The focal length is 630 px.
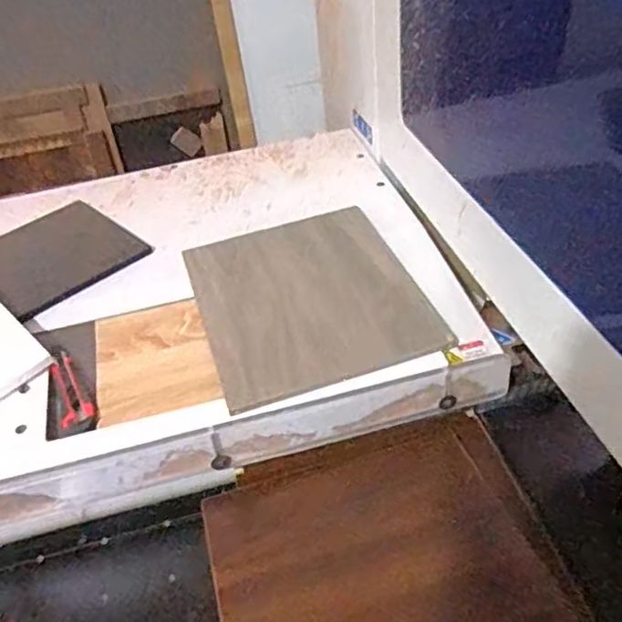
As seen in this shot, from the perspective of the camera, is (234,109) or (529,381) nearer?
(529,381)

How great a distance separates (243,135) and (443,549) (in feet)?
5.281

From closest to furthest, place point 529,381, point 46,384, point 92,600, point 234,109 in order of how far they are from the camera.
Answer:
point 92,600, point 46,384, point 529,381, point 234,109

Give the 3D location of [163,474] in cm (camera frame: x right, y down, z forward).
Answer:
(-18.2, 20.2, 78.1)

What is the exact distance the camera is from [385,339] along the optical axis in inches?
32.16

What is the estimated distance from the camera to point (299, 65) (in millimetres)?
1927

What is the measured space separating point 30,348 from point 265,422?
1.137 feet

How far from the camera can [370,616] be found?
0.659 meters

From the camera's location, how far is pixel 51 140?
194.1 centimetres

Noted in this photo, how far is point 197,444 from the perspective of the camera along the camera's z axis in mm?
764

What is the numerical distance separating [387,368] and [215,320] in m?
0.243

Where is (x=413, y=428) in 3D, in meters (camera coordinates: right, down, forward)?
(0.138, 0.158, 0.852)

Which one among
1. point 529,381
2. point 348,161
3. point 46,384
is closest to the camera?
point 46,384

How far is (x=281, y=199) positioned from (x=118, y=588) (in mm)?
660

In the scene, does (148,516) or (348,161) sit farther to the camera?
(348,161)

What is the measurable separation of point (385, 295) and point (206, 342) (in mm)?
254

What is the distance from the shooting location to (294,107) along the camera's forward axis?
1983mm

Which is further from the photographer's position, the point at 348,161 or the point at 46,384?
the point at 348,161

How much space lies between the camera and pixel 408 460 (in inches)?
31.78

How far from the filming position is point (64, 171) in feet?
6.555

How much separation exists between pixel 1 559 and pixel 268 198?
678 millimetres

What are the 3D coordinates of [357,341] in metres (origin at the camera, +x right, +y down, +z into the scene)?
(0.060, 0.040, 0.819)

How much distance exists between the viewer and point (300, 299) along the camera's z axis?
34.86 inches
